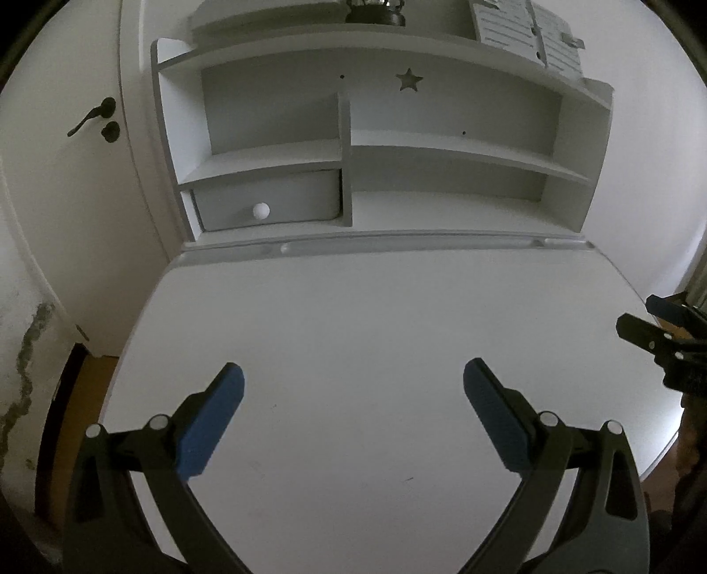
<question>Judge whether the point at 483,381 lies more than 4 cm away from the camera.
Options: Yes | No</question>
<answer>Yes</answer>
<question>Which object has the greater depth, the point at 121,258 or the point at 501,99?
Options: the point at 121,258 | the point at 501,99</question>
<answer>the point at 121,258</answer>
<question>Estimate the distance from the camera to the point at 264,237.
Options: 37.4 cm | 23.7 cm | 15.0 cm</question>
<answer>37.4 cm</answer>
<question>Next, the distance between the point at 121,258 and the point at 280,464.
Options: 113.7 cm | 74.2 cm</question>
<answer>74.2 cm</answer>
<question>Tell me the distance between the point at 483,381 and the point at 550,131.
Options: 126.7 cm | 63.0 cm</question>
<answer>63.0 cm</answer>
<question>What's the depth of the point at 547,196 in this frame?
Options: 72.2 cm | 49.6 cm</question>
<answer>49.6 cm</answer>
